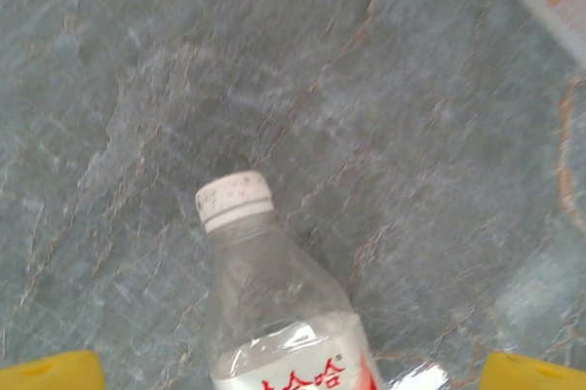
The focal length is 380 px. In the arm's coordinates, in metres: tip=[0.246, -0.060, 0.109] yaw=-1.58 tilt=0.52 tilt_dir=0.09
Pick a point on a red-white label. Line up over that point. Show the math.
Red-white label: at (300, 385)
Going straight down, the gripper lands at: (297, 333)
Offset right in the image ≈ 0.001 m
Offset up in the image ≈ -0.018 m
Image right, in the arm's axes = (cos(yaw), sin(yaw)) = (cos(-1.58), sin(-1.58)) = (-0.009, -1.000)
Image up, in the arm's axes = (-sin(yaw), cos(yaw)) = (1.000, -0.009)
Move = offset right * image right + offset up * image up = 0.001 * (-0.009, -1.000) + (-0.018) * (1.000, -0.009) = (-0.018, -0.001) m
Target = tip + move = (0.246, -0.060) + (-0.018, -0.001) = (0.228, -0.061) m
Length of the move = sqrt((-0.018)^2 + (-0.001)^2) = 0.018 m
Lined up already (within 0.02 m)? 0.018 < 0.02, so yes
